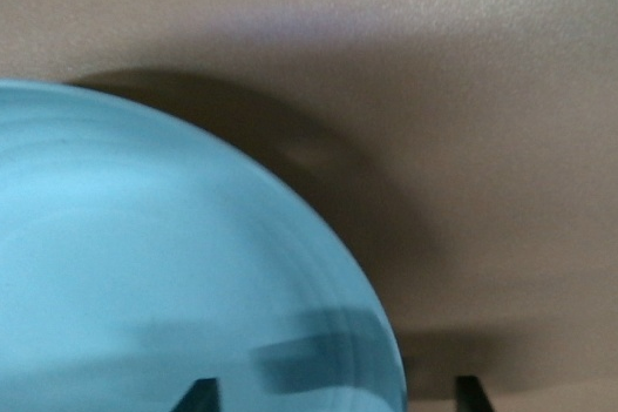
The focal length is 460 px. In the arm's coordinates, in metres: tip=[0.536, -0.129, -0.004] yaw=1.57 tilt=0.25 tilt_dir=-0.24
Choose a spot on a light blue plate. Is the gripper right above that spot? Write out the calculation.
Light blue plate: pixel (142, 291)
Spot straight below the gripper: (339, 384)
Error right in the image ≈ -0.068 m
Error up in the image ≈ 0.037 m
Image right, in the arm's axes = (cos(yaw), sin(yaw)) = (cos(1.57), sin(1.57)) = (0.001, 1.000)
Image up, in the arm's axes = (-sin(yaw), cos(yaw)) = (-1.000, 0.001)
Move = error right × image right + error up × image up = -0.068 × (0.001, 1.000) + 0.037 × (-1.000, 0.001) = (-0.037, -0.068) m
Target = tip + move = (0.536, -0.129) + (-0.037, -0.068) = (0.499, -0.197) m
Distance to move = √((-0.037)² + (-0.068)²) = 0.077 m
Lined up (within 0.02 m)? 0.077 ≥ 0.02, so no
